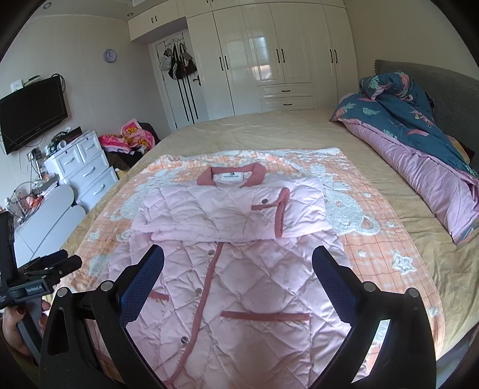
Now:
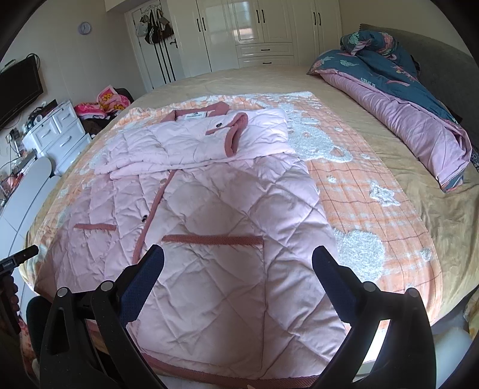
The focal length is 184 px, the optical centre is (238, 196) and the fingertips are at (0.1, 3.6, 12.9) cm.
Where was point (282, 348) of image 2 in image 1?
out of view
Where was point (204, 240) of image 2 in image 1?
[261, 317]
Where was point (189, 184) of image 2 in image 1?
[240, 261]
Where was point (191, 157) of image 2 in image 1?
[241, 234]
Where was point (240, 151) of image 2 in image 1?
[286, 231]
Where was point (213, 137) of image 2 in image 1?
[261, 216]
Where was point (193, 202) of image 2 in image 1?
[247, 281]
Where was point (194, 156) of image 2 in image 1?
[244, 235]
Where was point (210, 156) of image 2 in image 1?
[260, 237]
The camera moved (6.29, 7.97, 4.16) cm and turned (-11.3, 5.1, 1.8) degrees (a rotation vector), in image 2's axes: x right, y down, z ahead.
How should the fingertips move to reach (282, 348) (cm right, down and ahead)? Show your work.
In image 1: out of view, so can't triangulate
Depth: about 12.5 cm
Right of the camera: about 4.1 cm
Down from the camera: about 14.3 cm
From the fingertips = (right, down, depth) - fingertips = (4.1, 14.3, 12.5) - (0.1, 3.6, 12.9) = (4.0, 10.7, -0.4) cm
Between the fingers? no
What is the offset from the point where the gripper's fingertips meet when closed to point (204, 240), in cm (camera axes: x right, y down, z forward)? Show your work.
In image 1: (261, 317)
Lens distortion: too large to triangulate
Depth: about 23.2 cm
Right of the camera: about -4.4 cm
Down from the camera: about 5.8 cm
From the fingertips = (right, down, depth) - fingertips = (-4.4, 5.8, 23.2) - (0.1, 3.6, 12.9) = (-4.5, 2.2, 10.3) cm
Between the fingers? no
